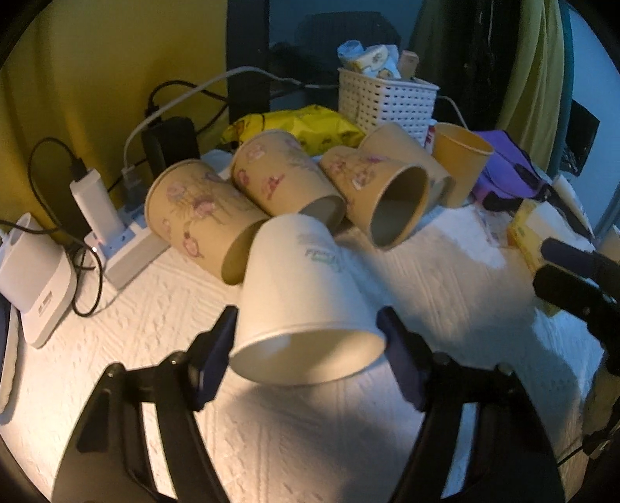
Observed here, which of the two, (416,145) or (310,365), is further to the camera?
(416,145)

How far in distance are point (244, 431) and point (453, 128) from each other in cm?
32.9

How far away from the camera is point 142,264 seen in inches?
6.64

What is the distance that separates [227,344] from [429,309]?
13.9cm

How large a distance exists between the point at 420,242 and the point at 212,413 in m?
0.210

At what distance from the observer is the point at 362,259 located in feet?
0.612

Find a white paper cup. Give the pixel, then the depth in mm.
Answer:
[301,294], 90 mm

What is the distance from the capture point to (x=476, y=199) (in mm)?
246

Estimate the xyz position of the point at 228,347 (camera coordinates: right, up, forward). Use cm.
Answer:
(-3.6, -4.2, 9.4)

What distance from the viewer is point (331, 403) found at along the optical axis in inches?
4.59

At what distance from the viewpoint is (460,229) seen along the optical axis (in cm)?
21.5

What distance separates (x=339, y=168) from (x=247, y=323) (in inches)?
5.62

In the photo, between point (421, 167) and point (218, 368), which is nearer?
point (218, 368)

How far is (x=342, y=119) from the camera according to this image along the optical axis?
24.5cm

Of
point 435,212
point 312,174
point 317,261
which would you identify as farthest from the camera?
point 435,212

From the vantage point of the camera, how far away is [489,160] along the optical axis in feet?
0.858

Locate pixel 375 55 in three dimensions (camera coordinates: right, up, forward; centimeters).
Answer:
(7.4, 22.3, 19.7)

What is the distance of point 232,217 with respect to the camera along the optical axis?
0.456 ft
